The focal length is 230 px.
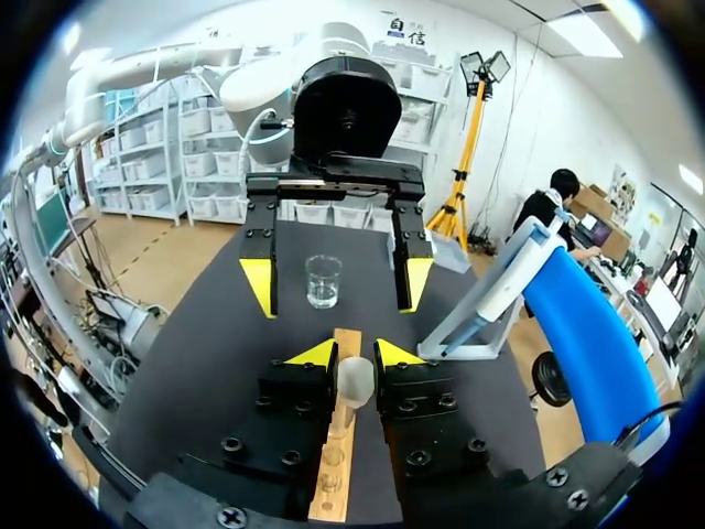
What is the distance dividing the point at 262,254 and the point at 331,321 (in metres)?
0.303

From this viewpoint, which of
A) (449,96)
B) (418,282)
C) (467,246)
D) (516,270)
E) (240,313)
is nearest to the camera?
(418,282)

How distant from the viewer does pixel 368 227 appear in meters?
2.066

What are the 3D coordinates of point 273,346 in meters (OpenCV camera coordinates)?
(-0.137, 0.147, 0.346)

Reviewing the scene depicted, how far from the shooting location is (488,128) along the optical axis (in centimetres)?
181.5

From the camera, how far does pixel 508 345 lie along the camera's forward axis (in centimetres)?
38.2

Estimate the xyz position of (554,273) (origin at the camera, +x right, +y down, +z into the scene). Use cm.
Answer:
(19.6, 1.7, 16.8)

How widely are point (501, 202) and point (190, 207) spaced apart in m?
3.408

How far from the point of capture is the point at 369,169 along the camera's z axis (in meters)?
0.160

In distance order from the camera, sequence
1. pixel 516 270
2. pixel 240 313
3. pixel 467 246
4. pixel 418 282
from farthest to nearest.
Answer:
pixel 467 246 > pixel 240 313 > pixel 516 270 > pixel 418 282

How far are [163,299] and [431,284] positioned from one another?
1709 millimetres

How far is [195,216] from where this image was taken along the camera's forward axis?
1976mm

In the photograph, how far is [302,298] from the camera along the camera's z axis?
0.449 m

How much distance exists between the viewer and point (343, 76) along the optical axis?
0.097 metres

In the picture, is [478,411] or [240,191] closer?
[478,411]

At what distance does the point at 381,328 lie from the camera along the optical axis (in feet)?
1.335

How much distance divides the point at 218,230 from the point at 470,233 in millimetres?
2743

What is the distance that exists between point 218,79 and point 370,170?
1.786 feet

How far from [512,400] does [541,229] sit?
31.0 cm

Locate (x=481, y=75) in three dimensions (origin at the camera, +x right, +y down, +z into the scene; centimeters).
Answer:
(86.1, -125.4, 105.7)

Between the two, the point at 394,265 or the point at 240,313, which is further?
the point at 240,313

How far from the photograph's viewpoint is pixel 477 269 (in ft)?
6.692
